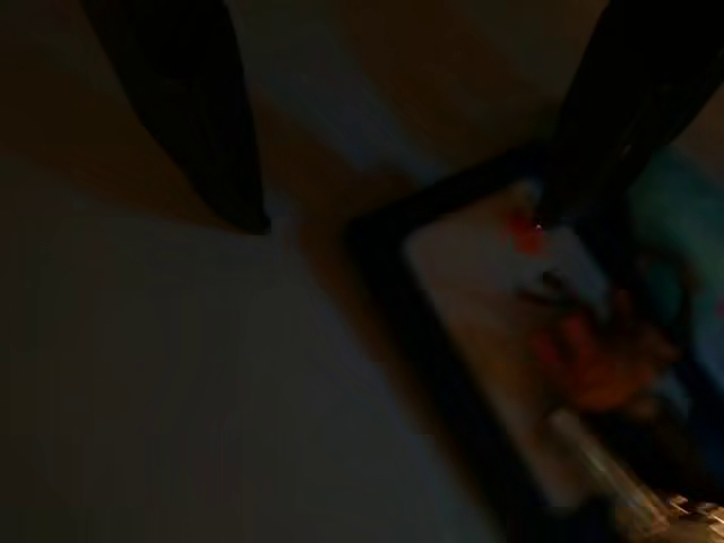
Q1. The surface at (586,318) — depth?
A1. 105 millimeters

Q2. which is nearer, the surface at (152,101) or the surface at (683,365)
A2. the surface at (152,101)

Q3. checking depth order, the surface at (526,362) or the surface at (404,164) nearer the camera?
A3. the surface at (526,362)

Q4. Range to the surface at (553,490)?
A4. 92 millimeters

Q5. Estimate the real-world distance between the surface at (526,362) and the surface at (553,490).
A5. 27 millimeters

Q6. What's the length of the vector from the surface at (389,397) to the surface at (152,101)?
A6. 71 millimeters

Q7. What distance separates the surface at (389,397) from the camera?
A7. 97 millimeters

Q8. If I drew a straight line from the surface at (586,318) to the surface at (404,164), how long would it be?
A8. 60 millimeters

